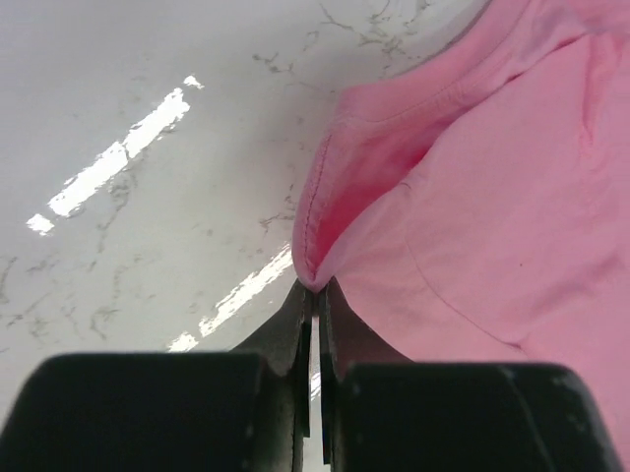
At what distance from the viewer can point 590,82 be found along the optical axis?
0.231m

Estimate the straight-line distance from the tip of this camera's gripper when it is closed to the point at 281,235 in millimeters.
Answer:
77

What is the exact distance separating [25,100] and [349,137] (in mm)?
152

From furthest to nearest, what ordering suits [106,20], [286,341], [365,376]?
1. [106,20]
2. [286,341]
3. [365,376]

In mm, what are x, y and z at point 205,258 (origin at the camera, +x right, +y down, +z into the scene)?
(-64, 11, 214)

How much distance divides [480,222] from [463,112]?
0.069 m

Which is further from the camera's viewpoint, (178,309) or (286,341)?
(178,309)

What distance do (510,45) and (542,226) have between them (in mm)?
117

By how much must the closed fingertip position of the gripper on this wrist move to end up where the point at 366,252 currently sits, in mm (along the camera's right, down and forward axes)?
(29, -10, 76)

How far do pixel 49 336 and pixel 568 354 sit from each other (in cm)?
35.5

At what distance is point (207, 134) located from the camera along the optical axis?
0.194m

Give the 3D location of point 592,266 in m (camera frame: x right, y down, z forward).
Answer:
(0.198, 0.021, 0.278)

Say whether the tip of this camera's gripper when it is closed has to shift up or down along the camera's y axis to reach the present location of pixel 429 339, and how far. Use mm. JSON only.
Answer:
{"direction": "down", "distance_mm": 50}

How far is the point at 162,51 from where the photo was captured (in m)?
0.178

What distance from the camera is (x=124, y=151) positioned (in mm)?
187

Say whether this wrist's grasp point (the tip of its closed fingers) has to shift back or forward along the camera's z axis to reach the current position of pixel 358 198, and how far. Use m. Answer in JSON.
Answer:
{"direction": "forward", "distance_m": 0.062}

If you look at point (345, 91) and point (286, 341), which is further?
point (345, 91)

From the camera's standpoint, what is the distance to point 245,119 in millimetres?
196

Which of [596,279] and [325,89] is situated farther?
[596,279]

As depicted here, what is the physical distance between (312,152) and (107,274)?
5.02 inches

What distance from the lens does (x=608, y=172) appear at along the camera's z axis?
25.5cm

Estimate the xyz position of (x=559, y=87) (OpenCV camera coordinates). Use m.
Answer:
(0.142, -0.090, 0.227)

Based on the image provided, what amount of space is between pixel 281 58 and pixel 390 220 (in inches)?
4.12

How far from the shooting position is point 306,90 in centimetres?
19.9

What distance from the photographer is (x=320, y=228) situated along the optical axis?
0.199 metres

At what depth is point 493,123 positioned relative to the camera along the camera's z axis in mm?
223

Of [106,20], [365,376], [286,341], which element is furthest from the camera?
[106,20]
